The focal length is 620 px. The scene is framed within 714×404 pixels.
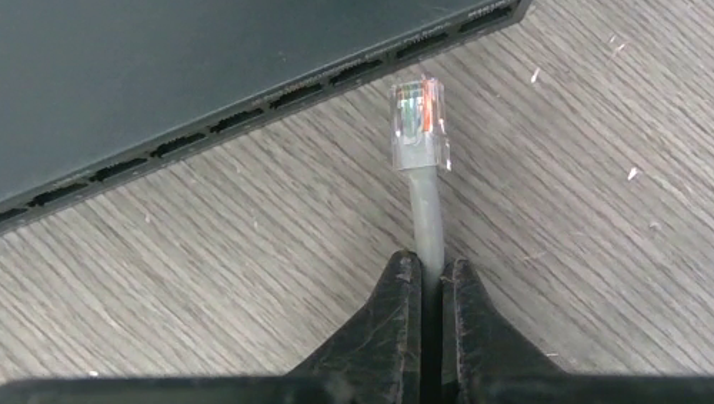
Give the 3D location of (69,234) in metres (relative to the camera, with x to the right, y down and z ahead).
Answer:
(-0.069, 0.008, 0.162)

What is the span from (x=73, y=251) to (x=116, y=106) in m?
0.045

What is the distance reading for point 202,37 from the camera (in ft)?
0.445

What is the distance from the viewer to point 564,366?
14.6 centimetres

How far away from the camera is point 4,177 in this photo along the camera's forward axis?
0.451ft

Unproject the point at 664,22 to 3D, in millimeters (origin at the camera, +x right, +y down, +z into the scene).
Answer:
(79, -46, 148)

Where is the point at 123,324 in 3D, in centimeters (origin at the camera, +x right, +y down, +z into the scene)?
(-5.6, 3.0, 15.9)

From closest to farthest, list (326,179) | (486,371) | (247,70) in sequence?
1. (486,371)
2. (247,70)
3. (326,179)

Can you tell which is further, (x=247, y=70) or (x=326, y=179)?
(x=326, y=179)

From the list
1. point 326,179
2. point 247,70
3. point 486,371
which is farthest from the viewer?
point 326,179

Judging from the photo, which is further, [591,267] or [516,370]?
[591,267]

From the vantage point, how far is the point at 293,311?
0.507 ft

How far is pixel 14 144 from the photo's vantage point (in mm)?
138

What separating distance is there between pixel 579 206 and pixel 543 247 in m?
0.014

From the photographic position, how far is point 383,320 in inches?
4.00

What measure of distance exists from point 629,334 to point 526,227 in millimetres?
37

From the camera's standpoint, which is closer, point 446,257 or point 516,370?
point 516,370

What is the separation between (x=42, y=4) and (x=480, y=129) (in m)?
0.100

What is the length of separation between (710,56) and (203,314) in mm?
143

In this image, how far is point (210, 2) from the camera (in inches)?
5.35

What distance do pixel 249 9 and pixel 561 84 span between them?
0.250ft

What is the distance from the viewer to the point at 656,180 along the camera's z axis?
146mm

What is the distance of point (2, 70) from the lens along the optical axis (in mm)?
139
